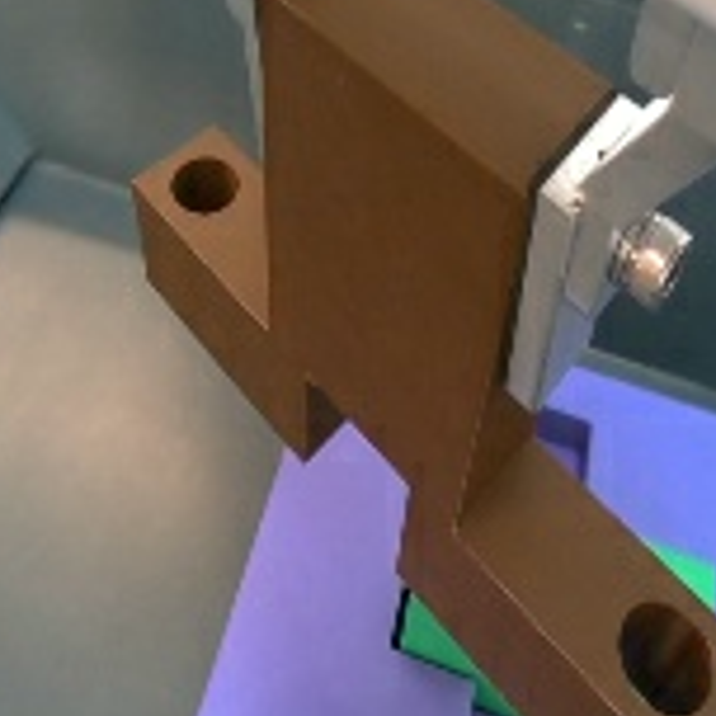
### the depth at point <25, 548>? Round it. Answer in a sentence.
Point <25, 548> appears at a camera distance of 14 inches.

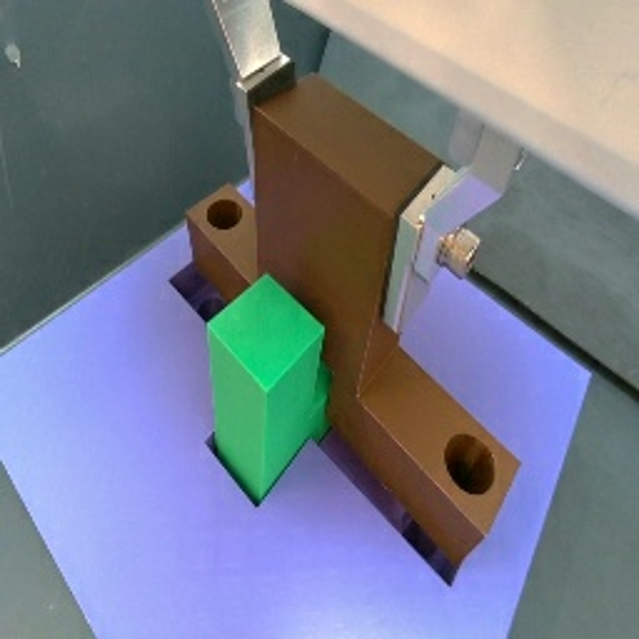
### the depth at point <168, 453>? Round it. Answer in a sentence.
Point <168, 453> appears at a camera distance of 7 inches.

